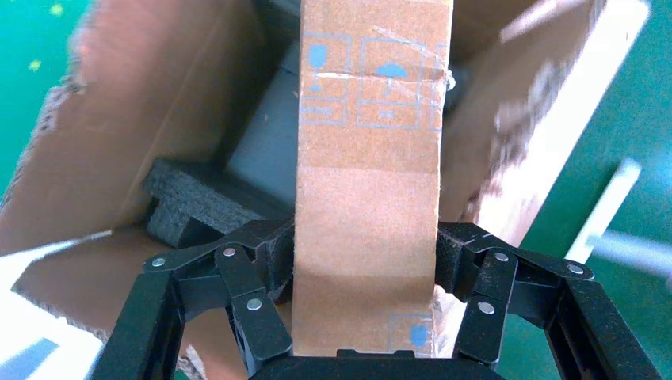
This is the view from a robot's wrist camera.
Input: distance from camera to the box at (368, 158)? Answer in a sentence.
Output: The depth is 12.1 centimeters.
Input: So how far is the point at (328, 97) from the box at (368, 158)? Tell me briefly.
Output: 2.5 centimeters
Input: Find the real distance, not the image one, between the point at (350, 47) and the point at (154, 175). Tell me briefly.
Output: About 35.1 centimeters, straight-line.
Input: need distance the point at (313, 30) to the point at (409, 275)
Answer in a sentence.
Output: It's about 9.3 centimeters.
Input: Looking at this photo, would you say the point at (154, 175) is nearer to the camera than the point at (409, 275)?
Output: no
